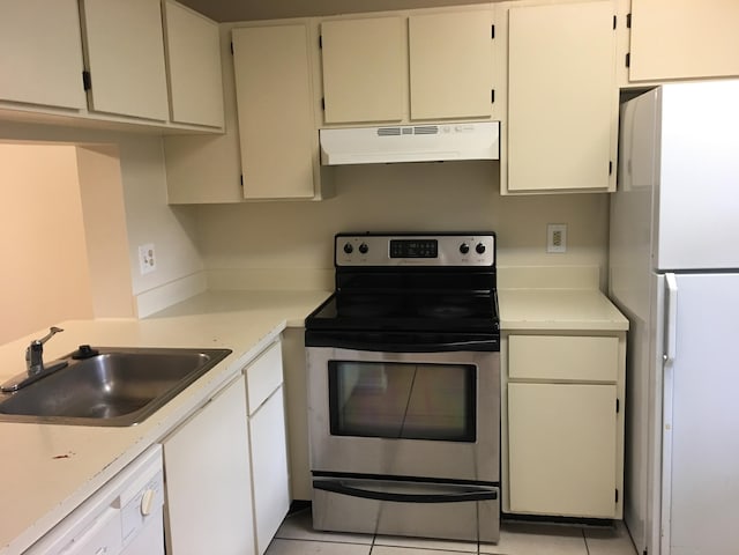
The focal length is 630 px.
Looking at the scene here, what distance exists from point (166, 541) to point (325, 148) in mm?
1522

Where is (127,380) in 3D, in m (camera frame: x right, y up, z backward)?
(-0.77, -0.33, -2.00)

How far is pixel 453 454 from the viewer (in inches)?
91.8

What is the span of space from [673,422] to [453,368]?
0.74 m

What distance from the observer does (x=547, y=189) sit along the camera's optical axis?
2.45m

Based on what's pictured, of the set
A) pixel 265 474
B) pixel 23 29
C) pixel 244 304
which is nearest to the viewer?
pixel 23 29

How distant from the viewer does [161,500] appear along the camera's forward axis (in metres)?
1.46

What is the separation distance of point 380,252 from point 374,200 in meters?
0.26

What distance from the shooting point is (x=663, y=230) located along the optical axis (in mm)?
1967

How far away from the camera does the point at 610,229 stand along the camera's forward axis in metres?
2.70

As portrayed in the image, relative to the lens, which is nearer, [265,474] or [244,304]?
[265,474]

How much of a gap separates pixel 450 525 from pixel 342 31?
1.93 m

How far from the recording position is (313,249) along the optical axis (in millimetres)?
2971

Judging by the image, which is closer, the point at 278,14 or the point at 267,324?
the point at 267,324

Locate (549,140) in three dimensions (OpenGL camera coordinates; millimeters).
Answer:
(685, 522, -2412)

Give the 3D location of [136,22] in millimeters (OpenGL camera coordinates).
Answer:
(-750, 821, -2039)

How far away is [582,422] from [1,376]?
1.91 m

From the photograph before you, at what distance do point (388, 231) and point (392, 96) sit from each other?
0.65m

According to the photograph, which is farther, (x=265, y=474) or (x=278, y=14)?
(x=278, y=14)

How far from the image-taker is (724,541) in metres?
2.10

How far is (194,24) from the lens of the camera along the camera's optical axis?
2.39 m

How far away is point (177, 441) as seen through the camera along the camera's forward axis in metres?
1.56

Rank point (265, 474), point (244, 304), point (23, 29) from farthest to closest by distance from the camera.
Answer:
1. point (244, 304)
2. point (265, 474)
3. point (23, 29)
